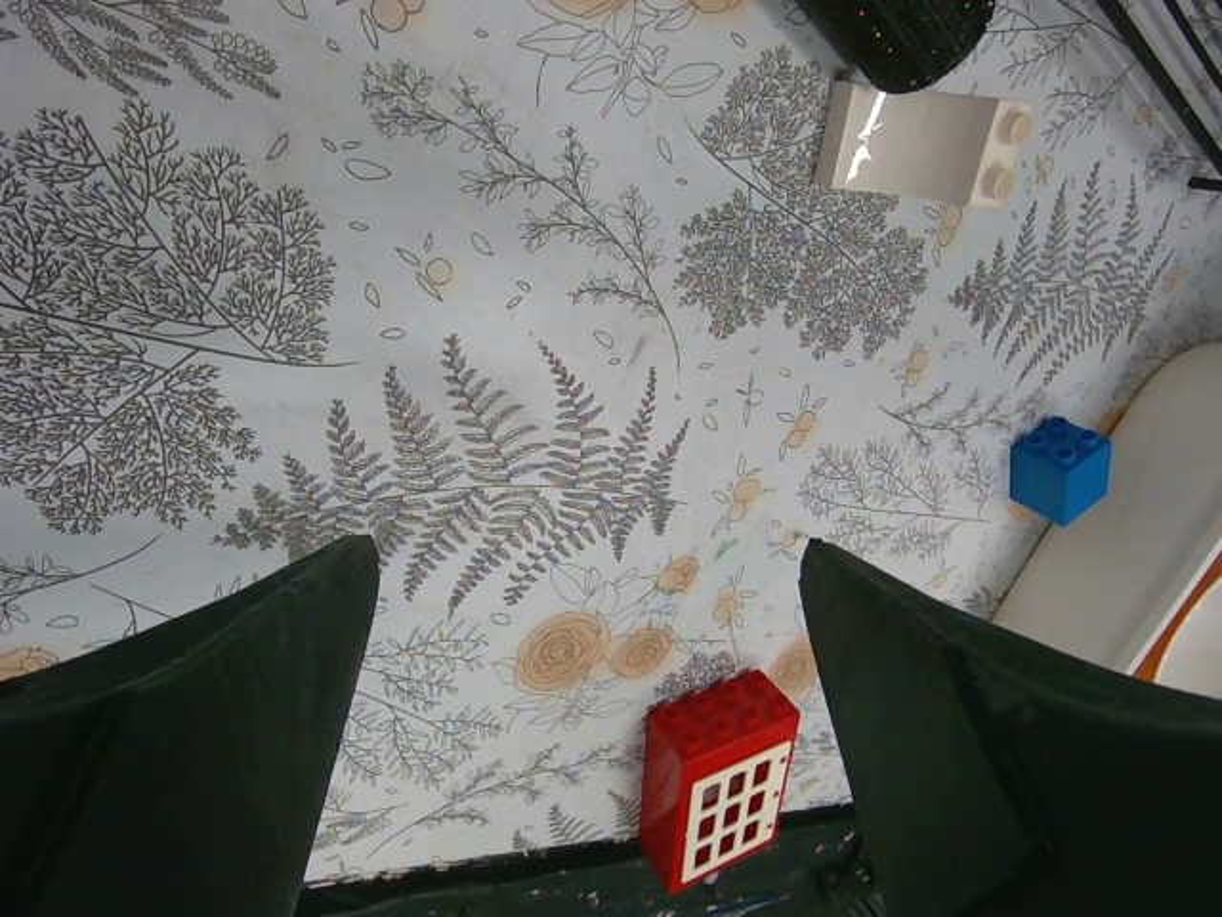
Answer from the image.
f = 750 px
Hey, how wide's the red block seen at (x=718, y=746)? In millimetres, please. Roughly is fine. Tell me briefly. 68 mm
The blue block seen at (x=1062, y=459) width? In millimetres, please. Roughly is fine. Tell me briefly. I'd estimate 52 mm.
